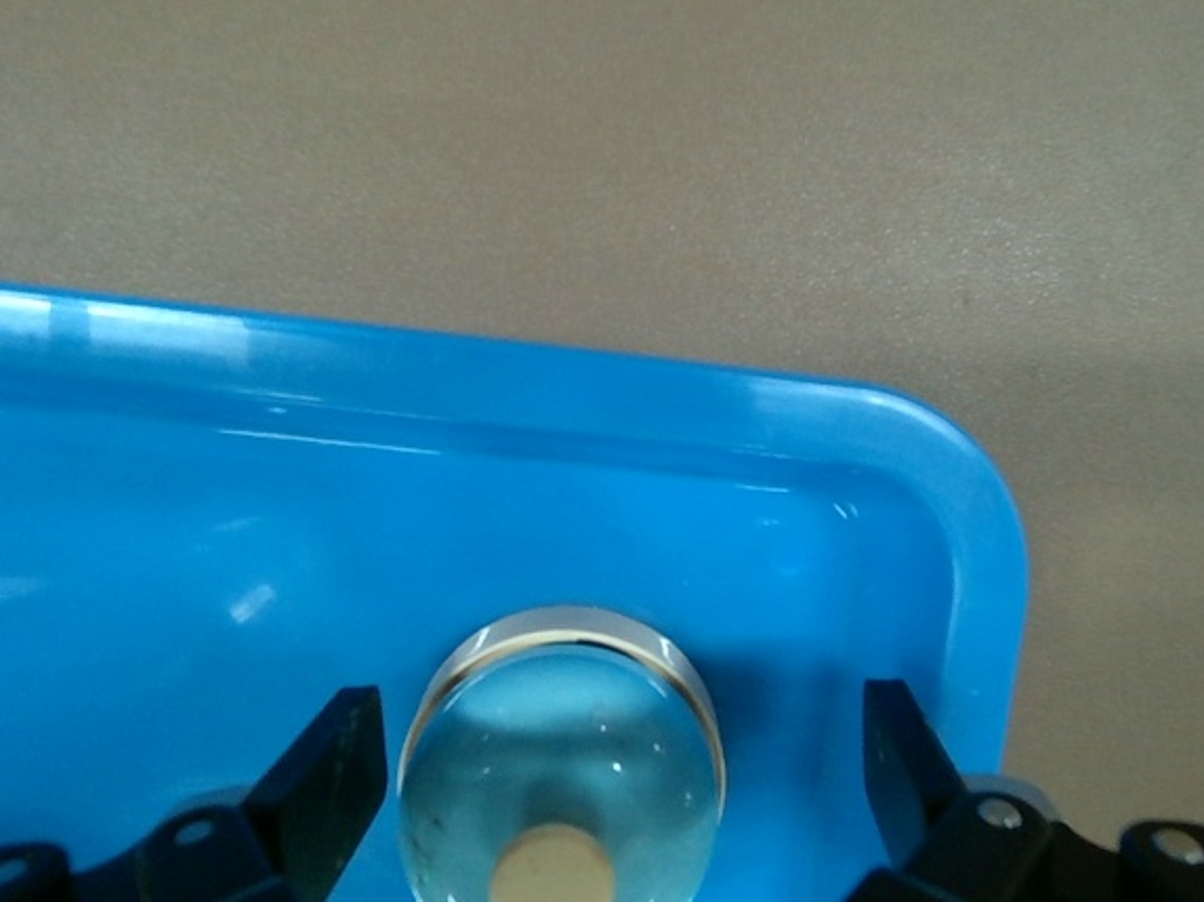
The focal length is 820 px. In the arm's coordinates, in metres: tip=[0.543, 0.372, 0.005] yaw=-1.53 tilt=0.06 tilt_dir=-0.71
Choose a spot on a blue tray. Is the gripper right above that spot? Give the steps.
Blue tray: pixel (925, 503)
Going straight down, the gripper lands at: (623, 696)
Error right in the image ≈ 0.053 m
Error up in the image ≈ 0.043 m
Image right, in the arm's axes = (cos(yaw), sin(yaw)) = (cos(-1.53), sin(-1.53)) = (0.041, -0.999)
Image up, in the arm's axes = (-sin(yaw), cos(yaw)) = (0.999, 0.041)
Move = error right × image right + error up × image up = 0.053 × (0.041, -0.999) + 0.043 × (0.999, 0.041) = (0.045, -0.051) m
Goal = tip + move = (0.543, 0.372) + (0.045, -0.051) = (0.588, 0.321) m
Distance to move = √(0.045² + (-0.051)²) = 0.068 m
Lined up (within 0.02 m)? 0.068 ≥ 0.02, so no
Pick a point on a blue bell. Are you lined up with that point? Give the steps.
Blue bell: pixel (564, 755)
Going straight down, the gripper lands at: (623, 696)
Error right in the image ≈ -0.010 m
Error up in the image ≈ 0.002 m
Image right, in the arm's axes = (cos(yaw), sin(yaw)) = (cos(-1.53), sin(-1.53)) = (0.041, -0.999)
Image up, in the arm's axes = (-sin(yaw), cos(yaw)) = (0.999, 0.041)
Move = error right × image right + error up × image up = -0.010 × (0.041, -0.999) + 0.002 × (0.999, 0.041) = (0.002, 0.010) m
Goal = tip + move = (0.543, 0.372) + (0.002, 0.010) = (0.545, 0.382) m
Distance to move = √(0.002² + 0.010²) = 0.010 m
Lined up (within 0.02 m)? 0.010 < 0.02, so yes
